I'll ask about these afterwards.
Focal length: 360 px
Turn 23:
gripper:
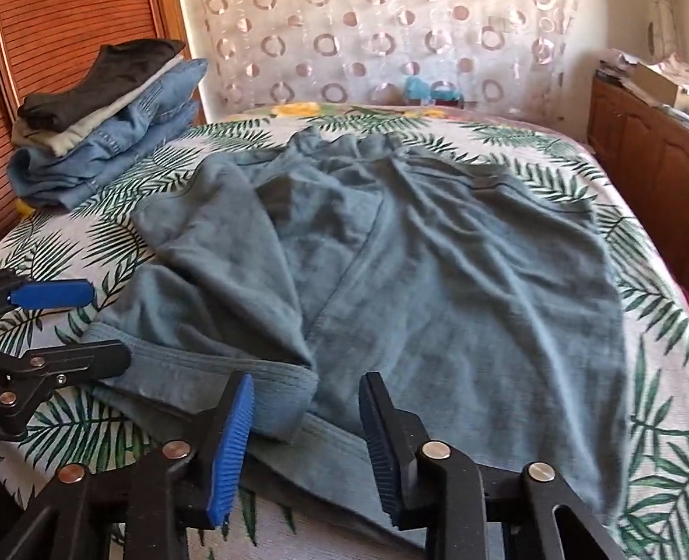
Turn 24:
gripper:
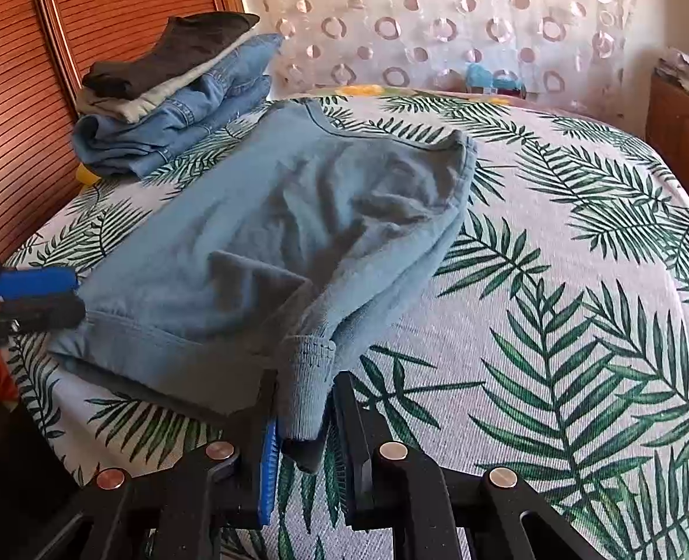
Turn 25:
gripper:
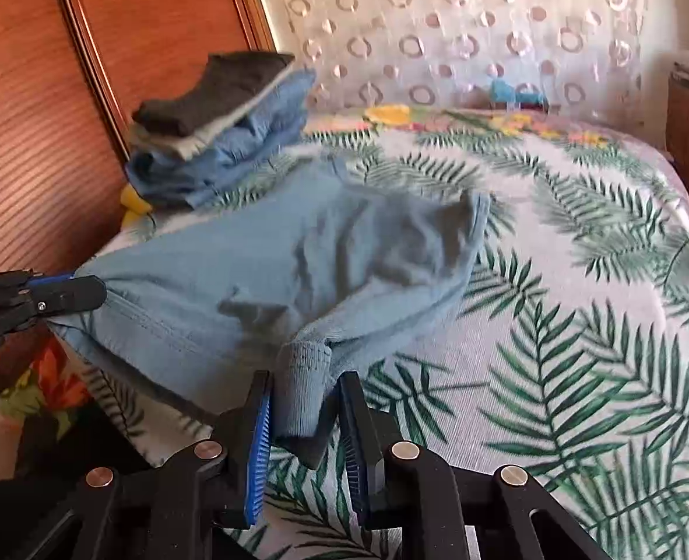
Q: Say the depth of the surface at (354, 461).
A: 3.2 inches
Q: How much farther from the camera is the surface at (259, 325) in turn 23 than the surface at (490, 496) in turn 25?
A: 3.3 inches
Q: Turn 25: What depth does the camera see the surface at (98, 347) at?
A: 5.9 inches
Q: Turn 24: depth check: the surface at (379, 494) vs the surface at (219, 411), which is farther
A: The surface at (219, 411)
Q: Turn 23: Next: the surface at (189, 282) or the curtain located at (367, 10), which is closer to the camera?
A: The surface at (189, 282)
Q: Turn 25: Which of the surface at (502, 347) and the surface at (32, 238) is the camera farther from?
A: The surface at (32, 238)
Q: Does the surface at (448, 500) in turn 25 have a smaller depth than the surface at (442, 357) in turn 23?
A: Yep
